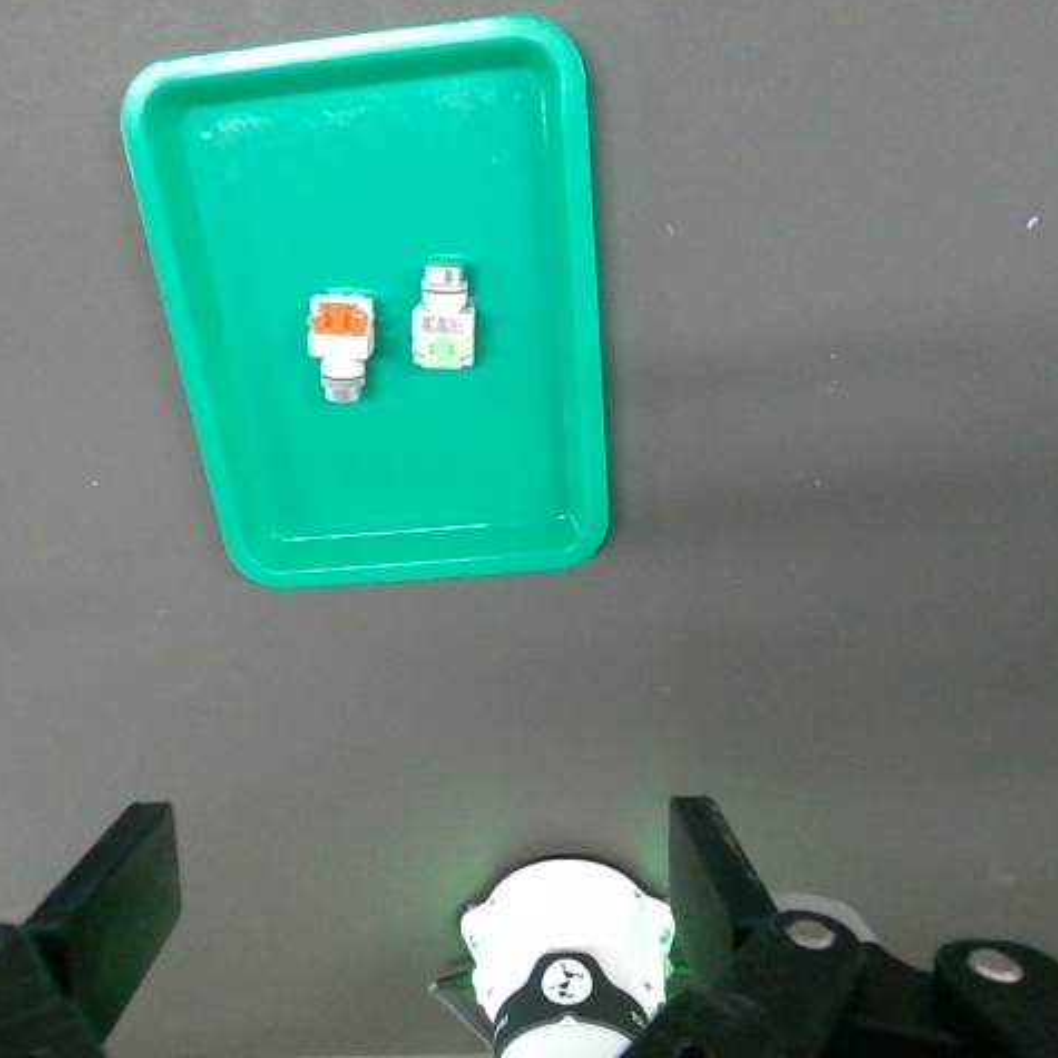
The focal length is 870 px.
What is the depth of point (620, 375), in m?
0.56
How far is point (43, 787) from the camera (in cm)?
73.6
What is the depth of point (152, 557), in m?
0.64
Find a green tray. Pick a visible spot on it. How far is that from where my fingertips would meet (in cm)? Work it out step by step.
Where the fingertips would meet: pixel (427, 859), depth ≈ 16.4 cm
Green tray: pixel (304, 168), depth ≈ 51.8 cm
Ahead = object depth − fingertip depth = 51.8 − 16.4 = 35.4 cm
Right of the fingertips ≈ -9.7 cm
Down from the fingertips ≈ -28.2 cm
Straight-line distance = √(ahead² + right² + down²) = √(35.4² + (-9.7)² + (-28.2)²) = 46.3 cm
